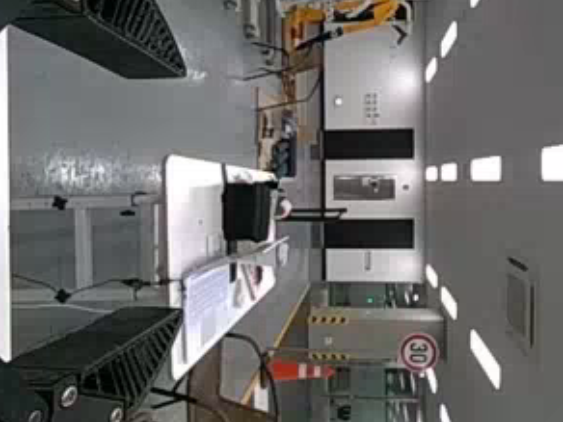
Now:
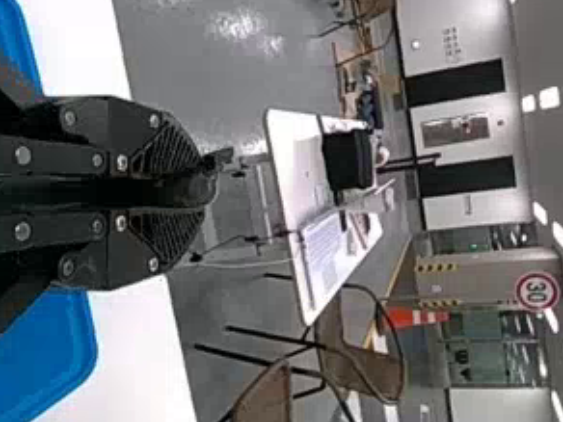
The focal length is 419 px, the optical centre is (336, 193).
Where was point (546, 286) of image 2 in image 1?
[428, 347]
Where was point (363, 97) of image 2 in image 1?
[280, 144]
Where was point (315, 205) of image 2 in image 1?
[204, 253]
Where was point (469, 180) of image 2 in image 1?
[371, 236]
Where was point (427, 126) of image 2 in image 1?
[338, 179]
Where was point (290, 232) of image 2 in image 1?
[171, 280]
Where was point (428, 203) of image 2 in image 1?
[331, 254]
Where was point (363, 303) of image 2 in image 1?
[247, 354]
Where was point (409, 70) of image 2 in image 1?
[329, 124]
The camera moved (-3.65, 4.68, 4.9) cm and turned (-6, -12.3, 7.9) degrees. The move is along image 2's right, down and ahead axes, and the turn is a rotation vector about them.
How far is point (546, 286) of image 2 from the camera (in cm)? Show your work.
Match in image 1: (428, 347)
Lens distortion: small
Corrected for the turn = (428, 347) rotated by (6, 12.3, -7.9) degrees = (543, 288)
Parallax in x = 543 − 546 = -3 px, too small to triangulate
Depth by eye ≈ 447.4 cm
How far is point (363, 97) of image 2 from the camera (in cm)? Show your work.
Match in image 1: (280, 144)
Lens distortion: small
Corrected for the turn = (280, 144) rotated by (6, 12.3, -7.9) degrees = (361, 101)
Parallax in y = 101 − 97 = 4 px, too small to triangulate
Depth by eye ≈ 536.4 cm
